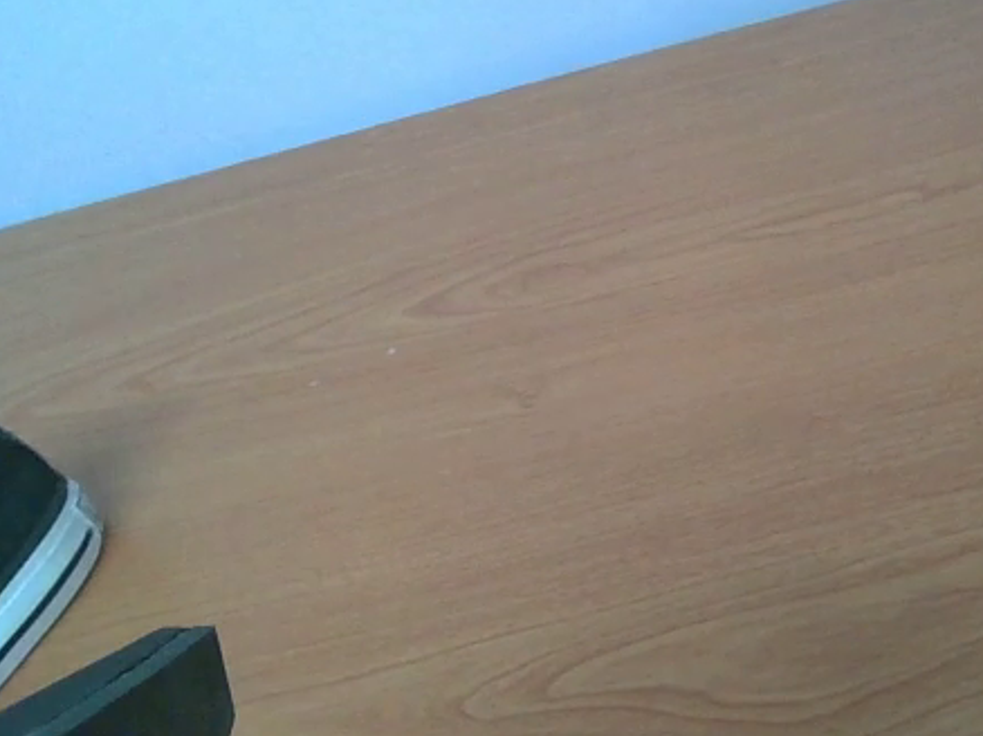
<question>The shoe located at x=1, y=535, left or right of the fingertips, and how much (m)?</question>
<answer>left: 0.227 metres</answer>
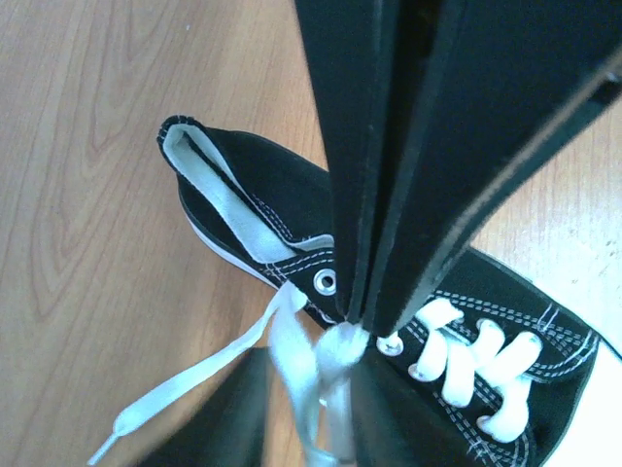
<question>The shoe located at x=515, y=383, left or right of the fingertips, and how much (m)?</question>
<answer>right: 0.076 metres</answer>
